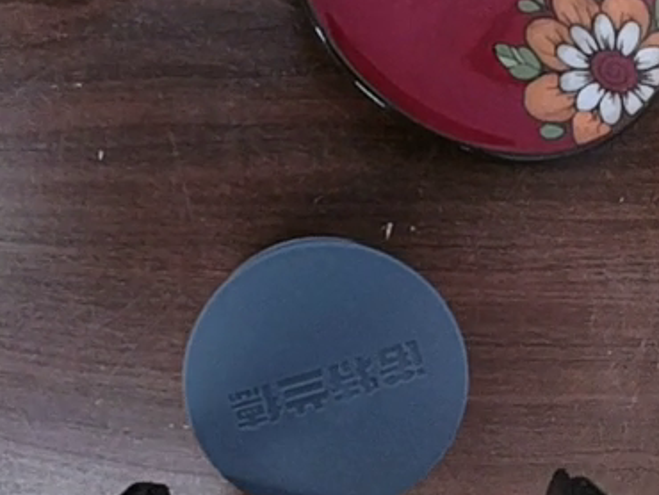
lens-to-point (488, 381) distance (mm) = 217
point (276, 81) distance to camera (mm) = 210
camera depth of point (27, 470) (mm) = 205
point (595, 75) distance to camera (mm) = 208
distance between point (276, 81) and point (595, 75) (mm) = 121
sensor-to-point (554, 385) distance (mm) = 219
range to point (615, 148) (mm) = 220
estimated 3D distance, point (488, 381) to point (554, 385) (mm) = 28
